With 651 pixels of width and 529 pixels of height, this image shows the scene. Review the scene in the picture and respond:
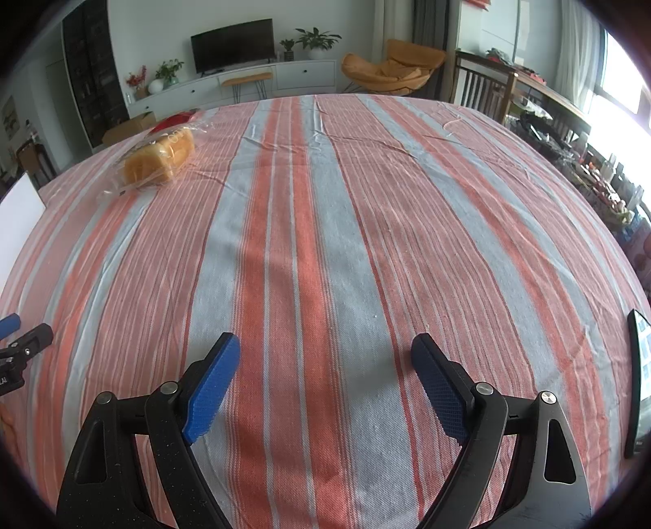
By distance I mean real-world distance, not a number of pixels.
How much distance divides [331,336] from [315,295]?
25mm

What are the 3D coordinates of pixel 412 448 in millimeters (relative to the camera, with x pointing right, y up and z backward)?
(40, -78, -84)

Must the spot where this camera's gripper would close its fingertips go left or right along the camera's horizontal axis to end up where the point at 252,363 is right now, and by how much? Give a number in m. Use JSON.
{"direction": "left", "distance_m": 0.034}

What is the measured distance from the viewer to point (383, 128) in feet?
0.93

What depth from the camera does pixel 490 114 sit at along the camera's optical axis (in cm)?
125.5

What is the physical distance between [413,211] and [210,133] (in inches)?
11.88

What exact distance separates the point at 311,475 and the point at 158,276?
0.15 meters

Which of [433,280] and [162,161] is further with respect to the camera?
[162,161]

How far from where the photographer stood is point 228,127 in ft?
1.01

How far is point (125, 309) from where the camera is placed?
128 mm

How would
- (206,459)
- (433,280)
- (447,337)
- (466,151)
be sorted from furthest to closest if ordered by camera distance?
(466,151) > (433,280) > (447,337) > (206,459)

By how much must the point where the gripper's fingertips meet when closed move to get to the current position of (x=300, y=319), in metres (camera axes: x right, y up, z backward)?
(-0.012, 0.011, 0.004)

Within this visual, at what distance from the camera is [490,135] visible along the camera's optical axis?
311 millimetres

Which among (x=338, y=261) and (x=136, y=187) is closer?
(x=338, y=261)

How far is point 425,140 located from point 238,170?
0.23m

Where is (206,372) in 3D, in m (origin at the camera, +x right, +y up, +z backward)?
(-0.041, -0.036, -0.076)

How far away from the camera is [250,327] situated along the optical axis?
123 mm

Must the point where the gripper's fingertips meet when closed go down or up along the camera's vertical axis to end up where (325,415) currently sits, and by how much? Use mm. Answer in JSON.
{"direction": "down", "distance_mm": 27}

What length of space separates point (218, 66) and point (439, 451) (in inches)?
118.32

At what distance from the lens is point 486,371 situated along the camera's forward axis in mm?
102

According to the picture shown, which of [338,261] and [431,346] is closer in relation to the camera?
[431,346]

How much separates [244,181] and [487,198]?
22.5cm

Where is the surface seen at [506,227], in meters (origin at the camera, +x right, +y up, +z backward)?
(0.155, 0.035, -0.168)

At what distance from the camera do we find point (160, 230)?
17.2 cm

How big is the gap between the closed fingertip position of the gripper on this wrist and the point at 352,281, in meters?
0.04

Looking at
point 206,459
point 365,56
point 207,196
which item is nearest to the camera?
point 206,459

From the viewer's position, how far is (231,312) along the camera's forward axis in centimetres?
12.8
